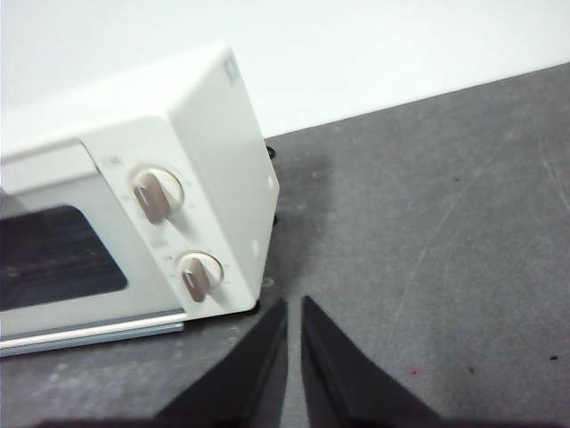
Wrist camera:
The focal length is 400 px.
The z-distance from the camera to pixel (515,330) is 0.285 m.
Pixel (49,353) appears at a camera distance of 0.405 m.
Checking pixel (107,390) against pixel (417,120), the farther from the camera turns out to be pixel (417,120).
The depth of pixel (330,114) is 0.718 m.
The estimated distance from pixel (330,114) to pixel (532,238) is 0.438 m.
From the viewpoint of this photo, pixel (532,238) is 0.354 m away.
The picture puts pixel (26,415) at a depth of 0.345 m.
